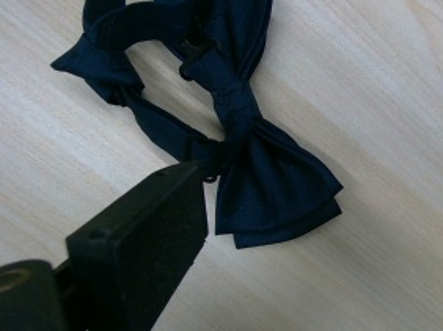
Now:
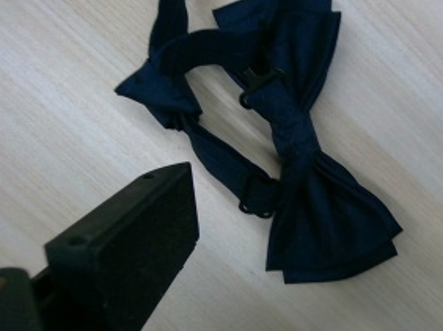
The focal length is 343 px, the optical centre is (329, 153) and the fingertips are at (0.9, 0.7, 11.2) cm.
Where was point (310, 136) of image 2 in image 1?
[249, 102]
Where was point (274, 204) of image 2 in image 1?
[216, 168]
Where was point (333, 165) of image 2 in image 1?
[275, 130]
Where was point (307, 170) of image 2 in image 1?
[247, 134]
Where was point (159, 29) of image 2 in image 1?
[93, 3]
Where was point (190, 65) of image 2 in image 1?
[130, 41]
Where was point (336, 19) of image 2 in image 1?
out of view
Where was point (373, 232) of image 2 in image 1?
[316, 192]
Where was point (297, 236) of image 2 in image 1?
[244, 199]
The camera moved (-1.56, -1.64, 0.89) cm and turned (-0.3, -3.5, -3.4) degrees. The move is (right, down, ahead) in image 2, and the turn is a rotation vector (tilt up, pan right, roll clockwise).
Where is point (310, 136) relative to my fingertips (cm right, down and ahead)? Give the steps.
Match in image 1: (249, 102)
Lens distortion: small
With the camera's turn undone = (249, 102) rotated by (0.3, 3.5, 3.4) degrees = (274, 97)
Disparity in y = 97 - 136 = -39 px
Pixels from centre = 97 - 153 = -56 px
Depth = (focal length × move down - pixels from centre × move ahead) / disparity = (343 × (-1.64) - (-56) × 0.89) / (-39) = (-562.52 - (-49.84)) / (-39) = -512.68 / (-39) = 13.1 cm
Right of the camera = (x - centre x) × depth / focal length = (310 - 329) × 13.1 / 343 = -0.7 cm
Down from the camera = (y - centre y) × depth / focal length = (136 - 153) × 13.1 / 343 = -0.6 cm
Offset = (right, down, depth) - fingertips = (-0.7, -0.6, 13.1) - (0.9, 0.7, 11.2) = (-1.6, -1.3, 1.9) cm
Would closing now pinch that exact spot? no
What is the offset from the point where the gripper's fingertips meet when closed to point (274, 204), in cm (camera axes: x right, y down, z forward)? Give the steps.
Match in image 1: (216, 168)
Lens distortion: small
With the camera's turn undone = (216, 168) rotated by (0.3, 3.5, 3.4) degrees = (238, 160)
Disparity in y = 160 - 204 = -44 px
Pixels from centre = 160 - 153 = 7 px
Depth = (focal length × move down - pixels from centre × move ahead) / disparity = (343 × (-1.64) - 7 × 0.89) / (-44) = (-562.52 - 6.23) / (-44) = -568.75 / (-44) = 12.9 cm
Right of the camera = (x - centre x) × depth / focal length = (274 - 329) × 12.9 / 343 = -2.1 cm
Down from the camera = (y - centre y) × depth / focal length = (204 - 153) × 12.9 / 343 = 1.9 cm
Offset = (right, down, depth) - fingertips = (-2.1, 1.9, 12.9) - (0.9, 0.7, 11.2) = (-3.0, 1.2, 1.7) cm
Would closing now pinch that exact spot? maybe
